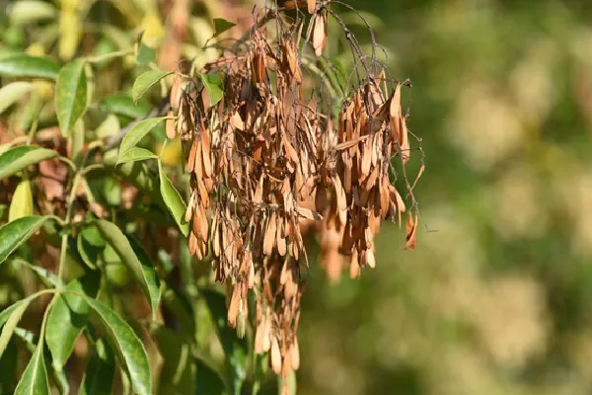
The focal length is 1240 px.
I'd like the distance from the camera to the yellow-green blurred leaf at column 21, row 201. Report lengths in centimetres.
97.7 centimetres
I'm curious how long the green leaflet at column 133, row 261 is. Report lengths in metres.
0.074 metres
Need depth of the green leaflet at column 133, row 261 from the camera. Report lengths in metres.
0.911 metres
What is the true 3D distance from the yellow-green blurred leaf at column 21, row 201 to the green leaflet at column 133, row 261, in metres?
0.126 metres
